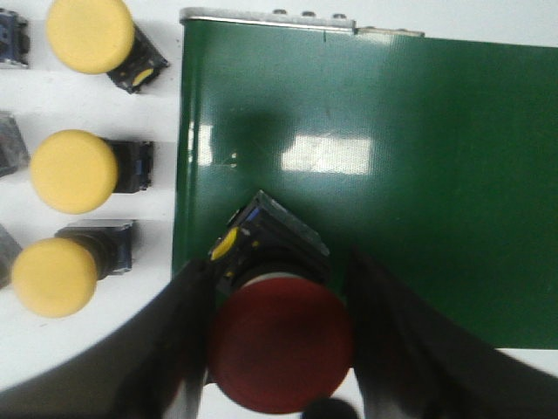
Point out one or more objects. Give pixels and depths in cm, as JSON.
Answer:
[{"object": "green belt", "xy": [365, 157], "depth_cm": 20.4}, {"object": "red button", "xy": [281, 353], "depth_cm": 10.6}]

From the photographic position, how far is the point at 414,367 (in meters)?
0.079

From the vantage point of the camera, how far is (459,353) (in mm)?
73

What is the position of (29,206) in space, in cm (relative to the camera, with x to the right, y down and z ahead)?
(-15.8, 1.0, 27.2)

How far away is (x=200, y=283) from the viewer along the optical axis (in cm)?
11.0

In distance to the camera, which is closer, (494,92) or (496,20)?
(494,92)

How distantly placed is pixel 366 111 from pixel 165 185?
139 mm

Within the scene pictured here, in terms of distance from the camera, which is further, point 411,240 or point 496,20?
point 496,20

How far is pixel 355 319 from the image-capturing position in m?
0.121

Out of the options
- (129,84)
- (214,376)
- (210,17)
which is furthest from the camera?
(129,84)

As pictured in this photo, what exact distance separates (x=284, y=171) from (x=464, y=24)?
0.158 meters

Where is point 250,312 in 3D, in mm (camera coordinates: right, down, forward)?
(-7, 30, 106)

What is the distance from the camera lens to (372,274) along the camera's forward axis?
11.2cm

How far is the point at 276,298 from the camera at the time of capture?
0.107 m

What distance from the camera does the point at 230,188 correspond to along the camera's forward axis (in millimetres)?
203

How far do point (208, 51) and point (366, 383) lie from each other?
152mm

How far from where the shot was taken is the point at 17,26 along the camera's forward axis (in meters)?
0.249
